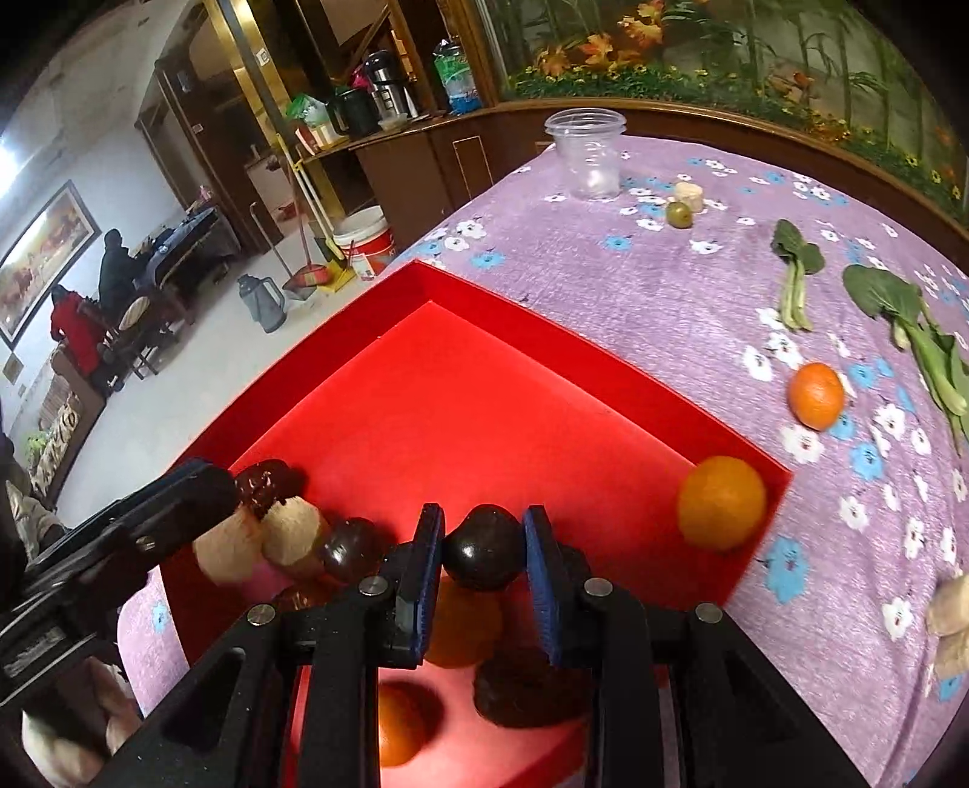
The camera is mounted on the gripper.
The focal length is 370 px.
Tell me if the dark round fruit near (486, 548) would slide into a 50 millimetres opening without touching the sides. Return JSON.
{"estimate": true}
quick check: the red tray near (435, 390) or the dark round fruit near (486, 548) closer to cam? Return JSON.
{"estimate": "dark round fruit"}
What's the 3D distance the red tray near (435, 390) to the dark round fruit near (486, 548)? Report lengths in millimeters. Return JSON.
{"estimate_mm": 110}
